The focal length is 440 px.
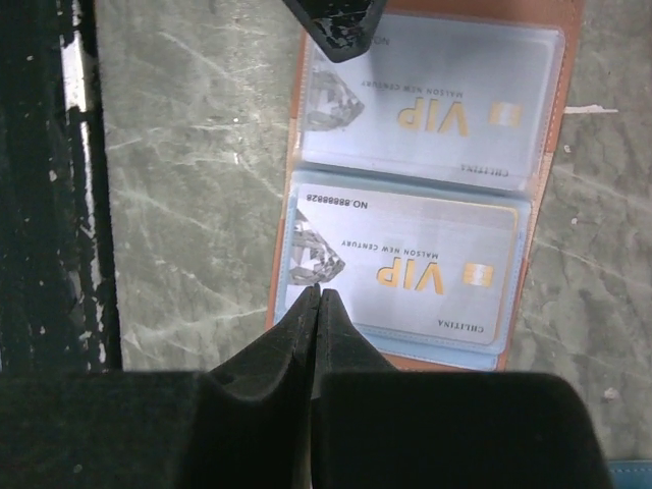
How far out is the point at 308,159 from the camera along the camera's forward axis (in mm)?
178

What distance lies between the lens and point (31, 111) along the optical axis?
0.21 metres

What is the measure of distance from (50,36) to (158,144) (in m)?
0.07

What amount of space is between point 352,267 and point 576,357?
0.10 metres

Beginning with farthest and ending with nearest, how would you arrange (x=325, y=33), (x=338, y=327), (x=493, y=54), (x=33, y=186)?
(x=33, y=186) → (x=493, y=54) → (x=325, y=33) → (x=338, y=327)

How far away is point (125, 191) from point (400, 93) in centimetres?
13.2

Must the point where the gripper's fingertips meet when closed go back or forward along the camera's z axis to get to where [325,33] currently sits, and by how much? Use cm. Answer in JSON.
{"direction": "back", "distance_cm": 2.3}

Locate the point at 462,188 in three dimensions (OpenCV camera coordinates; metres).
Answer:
(0.052, -0.021, 0.167)

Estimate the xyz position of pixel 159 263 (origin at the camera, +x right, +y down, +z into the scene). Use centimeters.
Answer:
(-7.8, 0.9, 20.9)

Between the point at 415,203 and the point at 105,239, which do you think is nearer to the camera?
the point at 415,203

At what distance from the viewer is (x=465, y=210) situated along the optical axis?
6.55 inches

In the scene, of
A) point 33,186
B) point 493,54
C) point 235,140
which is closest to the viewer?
point 493,54

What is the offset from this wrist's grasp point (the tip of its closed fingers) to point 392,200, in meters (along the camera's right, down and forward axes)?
(0.028, -0.035, 0.020)

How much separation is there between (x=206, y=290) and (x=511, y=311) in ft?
0.44

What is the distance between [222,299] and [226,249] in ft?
0.08

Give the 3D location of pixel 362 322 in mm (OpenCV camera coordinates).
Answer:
(15, 31, 178)

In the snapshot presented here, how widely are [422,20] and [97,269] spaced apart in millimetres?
183

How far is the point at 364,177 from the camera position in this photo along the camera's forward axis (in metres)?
0.17

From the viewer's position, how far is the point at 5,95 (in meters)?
0.21

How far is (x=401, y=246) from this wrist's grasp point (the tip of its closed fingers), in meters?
0.04

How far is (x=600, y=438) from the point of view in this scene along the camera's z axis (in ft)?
0.60

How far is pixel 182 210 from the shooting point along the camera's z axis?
0.668 feet

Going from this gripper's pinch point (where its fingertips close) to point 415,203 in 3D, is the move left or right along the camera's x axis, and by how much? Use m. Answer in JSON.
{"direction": "right", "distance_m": 0.036}

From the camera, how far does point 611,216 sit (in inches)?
6.74

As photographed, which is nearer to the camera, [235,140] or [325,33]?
[325,33]

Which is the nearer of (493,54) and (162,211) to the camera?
(493,54)

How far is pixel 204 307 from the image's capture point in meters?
0.21
